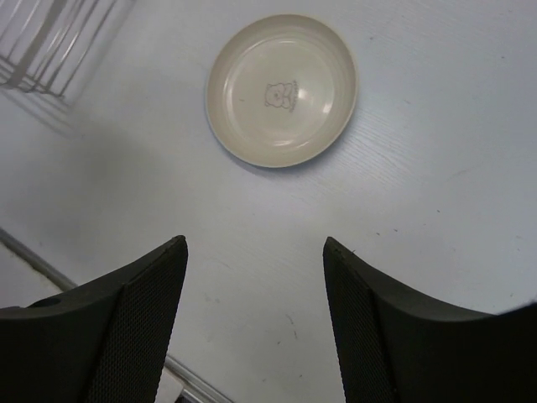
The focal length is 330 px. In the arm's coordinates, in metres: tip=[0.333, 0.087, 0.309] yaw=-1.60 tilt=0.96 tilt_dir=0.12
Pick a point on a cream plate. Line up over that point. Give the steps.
Cream plate: at (282, 88)
Spot straight below the gripper: (308, 231)
Gap right in the image ≈ -0.036 m
Gap up in the image ≈ 0.194 m
Image right, in the arm's axes = (cos(yaw), sin(yaw)) = (cos(-1.60), sin(-1.60)) = (-0.029, -1.000)
Image up, in the arm's axes = (-sin(yaw), cos(yaw)) = (1.000, -0.029)
Move = gap right × image right + gap up × image up = -0.036 × (-0.029, -1.000) + 0.194 × (1.000, -0.029) = (0.195, 0.030) m
New position = tip + move = (0.333, 0.087) + (0.195, 0.030) = (0.528, 0.117) m
Distance to move = √(0.195² + 0.030²) = 0.197 m
Lined up before moving (within 0.02 m)? 0.197 ≥ 0.02, so no
